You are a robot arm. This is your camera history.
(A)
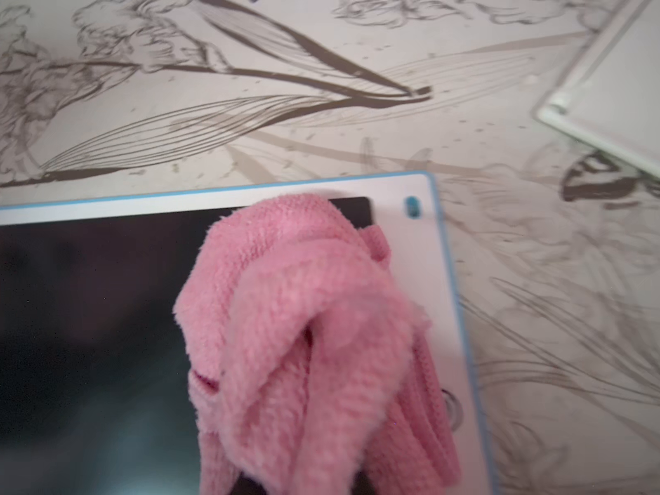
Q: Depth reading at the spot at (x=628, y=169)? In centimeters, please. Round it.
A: 14 cm.
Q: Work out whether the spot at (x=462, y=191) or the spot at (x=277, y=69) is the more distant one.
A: The spot at (x=277, y=69).
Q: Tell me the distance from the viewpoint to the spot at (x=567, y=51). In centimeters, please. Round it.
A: 16 cm.
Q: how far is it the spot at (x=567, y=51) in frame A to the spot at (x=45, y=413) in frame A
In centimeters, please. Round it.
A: 30 cm.
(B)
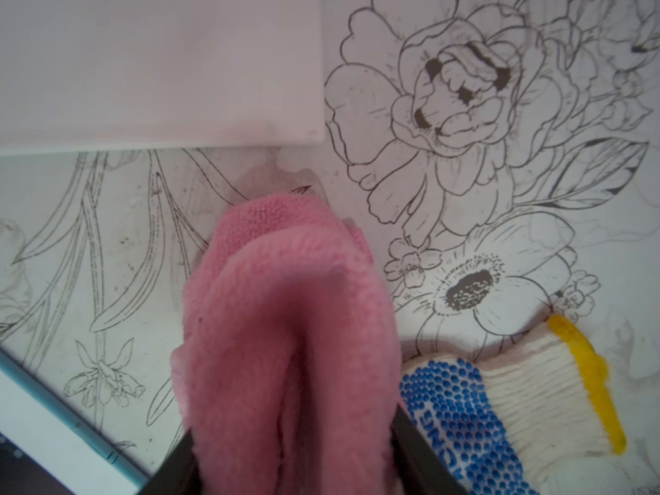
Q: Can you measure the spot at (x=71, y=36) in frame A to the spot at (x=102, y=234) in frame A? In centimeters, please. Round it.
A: 18 cm.
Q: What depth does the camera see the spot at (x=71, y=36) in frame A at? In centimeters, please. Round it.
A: 19 cm.
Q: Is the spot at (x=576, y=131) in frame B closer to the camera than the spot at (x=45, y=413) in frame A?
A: No.
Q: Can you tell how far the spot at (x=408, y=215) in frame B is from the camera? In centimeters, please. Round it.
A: 13 cm.
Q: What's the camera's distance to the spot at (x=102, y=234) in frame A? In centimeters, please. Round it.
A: 13 cm.
